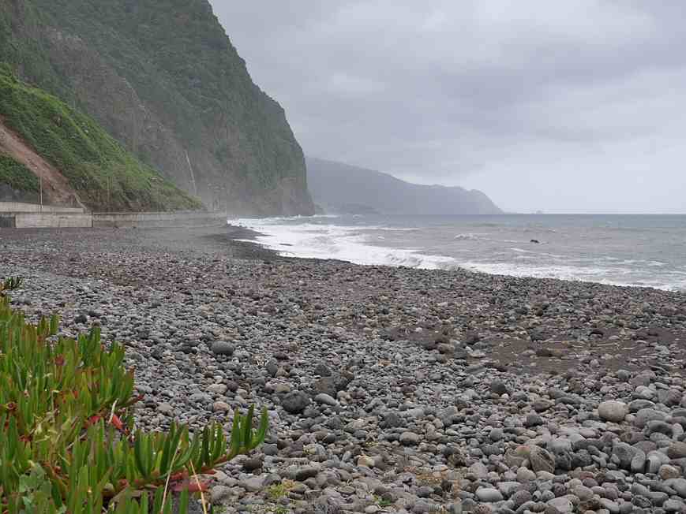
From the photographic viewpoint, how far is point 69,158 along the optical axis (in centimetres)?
4912

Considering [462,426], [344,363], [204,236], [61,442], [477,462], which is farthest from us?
[204,236]

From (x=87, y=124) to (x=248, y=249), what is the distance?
4515 centimetres

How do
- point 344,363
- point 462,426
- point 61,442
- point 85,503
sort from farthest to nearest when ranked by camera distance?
point 344,363 > point 462,426 > point 61,442 > point 85,503

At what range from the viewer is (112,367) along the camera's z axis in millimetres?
2877

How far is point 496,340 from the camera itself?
8776mm

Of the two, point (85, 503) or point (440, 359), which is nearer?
point (85, 503)

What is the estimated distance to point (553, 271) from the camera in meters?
23.5

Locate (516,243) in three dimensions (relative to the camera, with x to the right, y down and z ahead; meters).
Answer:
(14.16, -1.12, 44.48)

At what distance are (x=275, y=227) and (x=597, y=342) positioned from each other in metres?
61.6

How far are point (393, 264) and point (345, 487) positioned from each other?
22820 mm

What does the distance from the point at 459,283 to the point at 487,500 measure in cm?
1219

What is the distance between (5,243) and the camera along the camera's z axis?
2180cm

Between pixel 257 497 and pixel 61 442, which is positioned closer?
pixel 61 442

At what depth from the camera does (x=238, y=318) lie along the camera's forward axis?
8856mm

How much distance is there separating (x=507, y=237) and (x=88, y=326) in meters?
49.5

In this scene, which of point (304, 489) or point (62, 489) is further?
point (304, 489)

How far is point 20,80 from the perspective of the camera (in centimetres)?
6133

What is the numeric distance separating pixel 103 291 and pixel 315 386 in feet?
20.3

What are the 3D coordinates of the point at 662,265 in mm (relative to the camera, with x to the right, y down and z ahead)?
(16344, 427, 28187)

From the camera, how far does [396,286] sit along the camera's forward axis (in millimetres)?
14566

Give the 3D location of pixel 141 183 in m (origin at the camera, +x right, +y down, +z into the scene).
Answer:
(-23.09, -8.46, 60.58)

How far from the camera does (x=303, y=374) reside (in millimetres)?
6177
